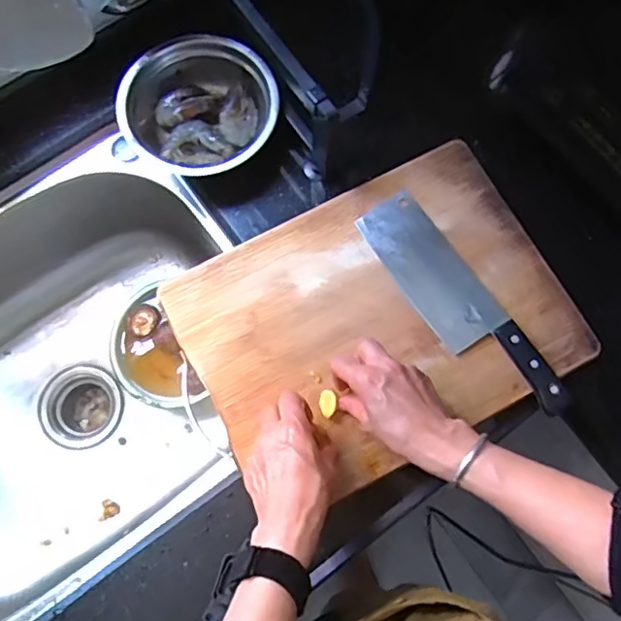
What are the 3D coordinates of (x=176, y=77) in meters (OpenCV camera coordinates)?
(-0.153, -0.266, 0.653)

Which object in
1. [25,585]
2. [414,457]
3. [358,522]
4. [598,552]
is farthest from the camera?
[358,522]

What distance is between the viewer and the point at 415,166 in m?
0.623

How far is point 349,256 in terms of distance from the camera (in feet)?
1.947

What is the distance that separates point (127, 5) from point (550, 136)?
0.446 metres

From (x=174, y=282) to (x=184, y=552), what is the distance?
0.863 ft

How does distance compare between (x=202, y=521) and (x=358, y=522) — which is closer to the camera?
(x=202, y=521)

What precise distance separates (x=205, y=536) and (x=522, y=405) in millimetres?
332

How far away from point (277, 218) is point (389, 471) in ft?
1.235

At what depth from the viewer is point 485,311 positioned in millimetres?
577

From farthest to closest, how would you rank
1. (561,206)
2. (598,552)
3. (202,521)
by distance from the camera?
1. (561,206)
2. (202,521)
3. (598,552)

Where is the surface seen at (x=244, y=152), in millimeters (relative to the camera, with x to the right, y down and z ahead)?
(-71, -169, 613)

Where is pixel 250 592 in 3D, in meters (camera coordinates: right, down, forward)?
(-0.039, 0.185, 0.377)

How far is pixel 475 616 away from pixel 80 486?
52.2 centimetres

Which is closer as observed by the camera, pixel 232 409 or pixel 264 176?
pixel 232 409

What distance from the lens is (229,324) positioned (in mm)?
579

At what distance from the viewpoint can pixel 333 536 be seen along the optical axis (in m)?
1.097

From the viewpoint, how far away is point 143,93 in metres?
0.635

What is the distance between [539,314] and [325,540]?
701 millimetres

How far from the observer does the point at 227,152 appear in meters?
0.635

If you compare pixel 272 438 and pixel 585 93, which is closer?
pixel 272 438

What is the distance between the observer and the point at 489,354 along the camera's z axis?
567 millimetres

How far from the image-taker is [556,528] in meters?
0.399
